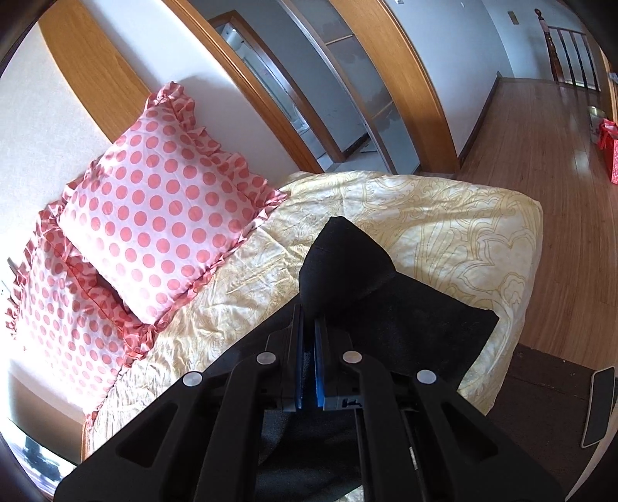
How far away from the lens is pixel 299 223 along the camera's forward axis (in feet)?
1.256

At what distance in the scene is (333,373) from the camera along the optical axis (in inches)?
2.83

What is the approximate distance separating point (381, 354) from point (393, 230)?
14.0cm

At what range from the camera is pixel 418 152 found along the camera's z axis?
1.313 meters

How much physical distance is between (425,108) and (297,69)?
1.421 metres

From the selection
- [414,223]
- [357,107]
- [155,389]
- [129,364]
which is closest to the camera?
[414,223]

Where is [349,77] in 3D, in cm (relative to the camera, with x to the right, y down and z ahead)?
(22.7, -96.5, 104.3)

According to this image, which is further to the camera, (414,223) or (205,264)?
(205,264)

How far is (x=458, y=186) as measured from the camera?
9.25 inches

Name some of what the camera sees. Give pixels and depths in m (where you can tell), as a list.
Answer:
- dark cloth [348,262]
- bed [444,216]: 0.225 m

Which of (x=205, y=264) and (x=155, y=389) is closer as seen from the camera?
(x=155, y=389)

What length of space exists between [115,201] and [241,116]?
1.276 ft

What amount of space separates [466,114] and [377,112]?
758 mm

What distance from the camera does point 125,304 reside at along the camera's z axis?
1.497 ft

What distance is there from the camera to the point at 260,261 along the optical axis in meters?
0.370

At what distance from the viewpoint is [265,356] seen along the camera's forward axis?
0.251 ft

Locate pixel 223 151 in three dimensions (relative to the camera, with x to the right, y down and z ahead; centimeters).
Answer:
(-20.6, -24.3, 51.8)

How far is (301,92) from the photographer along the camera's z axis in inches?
72.35
